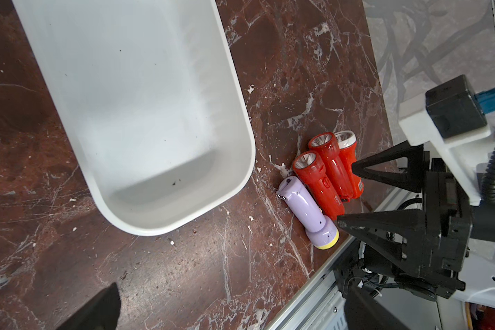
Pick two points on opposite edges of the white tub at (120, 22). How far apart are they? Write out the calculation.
Real size ≈ 16.9 cm
Edges: (56, 106), (224, 37)
Size in pixels = √((224 − 56)² + (106 − 37)²) = 182 px
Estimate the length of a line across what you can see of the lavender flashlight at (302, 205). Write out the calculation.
Real size ≈ 12.6 cm
Edges: (284, 179), (332, 246)
Size in pixels = √((332 − 284)² + (246 − 179)²) = 82 px
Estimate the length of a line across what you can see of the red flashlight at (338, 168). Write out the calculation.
Real size ≈ 11.9 cm
Edges: (318, 135), (354, 193)
Size in pixels = √((354 − 318)² + (193 − 135)²) = 68 px
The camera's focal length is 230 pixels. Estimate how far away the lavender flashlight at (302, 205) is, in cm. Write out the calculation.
Depth = focal length × real size / size in pixels = 230 × 12.6 / 82 = 35.3 cm
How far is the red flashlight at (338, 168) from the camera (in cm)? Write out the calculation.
Depth = focal length × real size / size in pixels = 230 × 11.9 / 68 = 40.2 cm
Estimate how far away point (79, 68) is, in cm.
22.6
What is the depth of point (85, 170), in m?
0.172
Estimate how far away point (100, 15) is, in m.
0.237
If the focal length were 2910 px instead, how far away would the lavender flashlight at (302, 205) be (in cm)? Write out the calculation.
Depth = focal length × real size / size in pixels = 2910 × 12.6 / 82 = 447.1 cm
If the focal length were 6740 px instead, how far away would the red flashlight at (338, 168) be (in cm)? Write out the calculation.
Depth = focal length × real size / size in pixels = 6740 × 11.9 / 68 = 1179.5 cm
